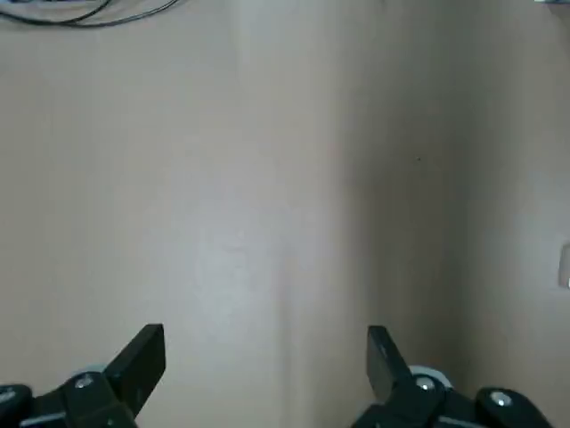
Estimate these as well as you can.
| the surface at (274, 91) distance to camera | 61.8 cm |
| the surface at (262, 295) camera depth | 64.6 cm |
| the surface at (261, 399) observed depth | 65.9 cm |
| sensor-to-surface at (191, 34) distance | 61.4 cm |
